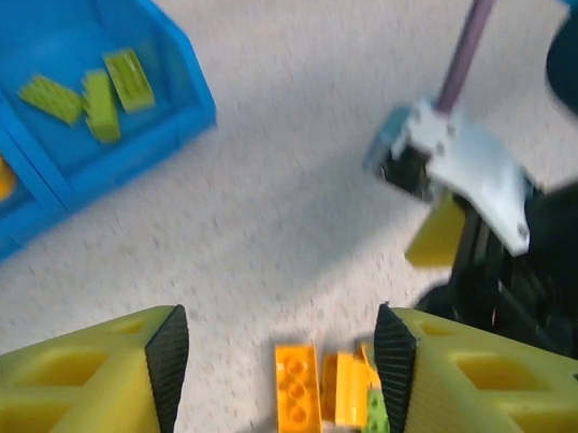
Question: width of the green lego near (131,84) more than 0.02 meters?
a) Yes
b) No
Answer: a

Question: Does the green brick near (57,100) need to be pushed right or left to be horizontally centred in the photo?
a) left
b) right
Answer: b

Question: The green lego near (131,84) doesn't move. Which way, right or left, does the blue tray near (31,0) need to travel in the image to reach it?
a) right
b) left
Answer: a

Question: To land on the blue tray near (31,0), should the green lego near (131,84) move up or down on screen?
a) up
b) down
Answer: a

